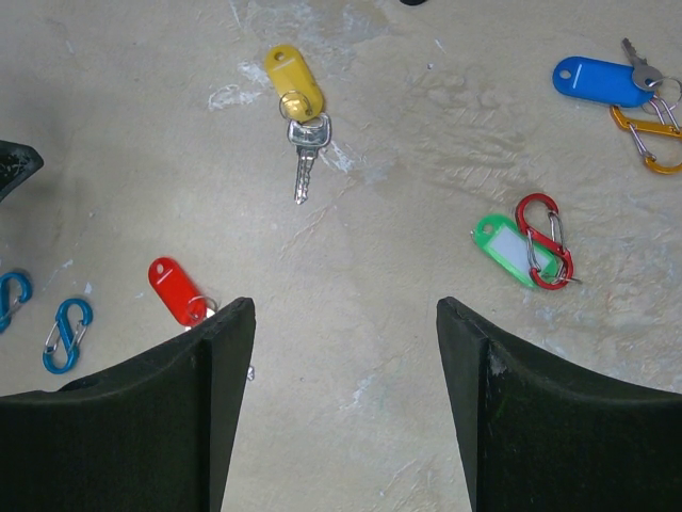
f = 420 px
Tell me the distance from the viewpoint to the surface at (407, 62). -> 23 centimetres
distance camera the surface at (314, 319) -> 25 centimetres
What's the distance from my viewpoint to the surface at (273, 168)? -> 25 centimetres
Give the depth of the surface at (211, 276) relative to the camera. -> 26 centimetres
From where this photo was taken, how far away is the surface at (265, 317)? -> 25 centimetres
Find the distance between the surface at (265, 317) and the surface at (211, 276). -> 4 centimetres
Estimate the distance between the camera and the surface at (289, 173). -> 25 centimetres
